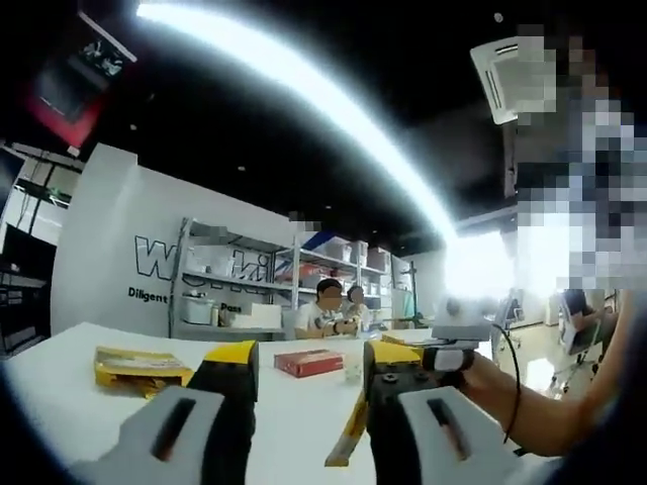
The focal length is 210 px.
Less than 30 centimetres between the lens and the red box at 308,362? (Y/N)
N

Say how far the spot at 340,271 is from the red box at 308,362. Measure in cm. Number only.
342.1

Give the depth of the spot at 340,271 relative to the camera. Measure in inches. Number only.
157.6

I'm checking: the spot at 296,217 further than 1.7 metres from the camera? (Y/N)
Y

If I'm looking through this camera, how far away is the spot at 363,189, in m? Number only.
3.316

